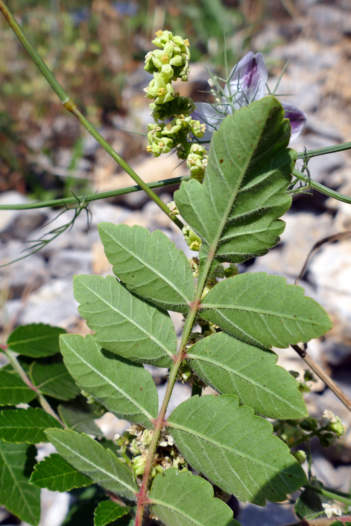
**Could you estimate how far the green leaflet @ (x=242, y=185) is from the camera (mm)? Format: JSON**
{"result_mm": 121}

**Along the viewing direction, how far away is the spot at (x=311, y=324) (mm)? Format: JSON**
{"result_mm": 114}

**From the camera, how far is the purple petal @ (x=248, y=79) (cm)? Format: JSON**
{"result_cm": 16.9}

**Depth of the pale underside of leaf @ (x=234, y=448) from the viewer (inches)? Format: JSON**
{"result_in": 4.8}

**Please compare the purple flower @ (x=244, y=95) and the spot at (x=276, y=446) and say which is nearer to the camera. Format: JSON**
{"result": "spot at (x=276, y=446)"}

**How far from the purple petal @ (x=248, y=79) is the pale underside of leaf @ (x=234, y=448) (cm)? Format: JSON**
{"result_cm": 11.7}

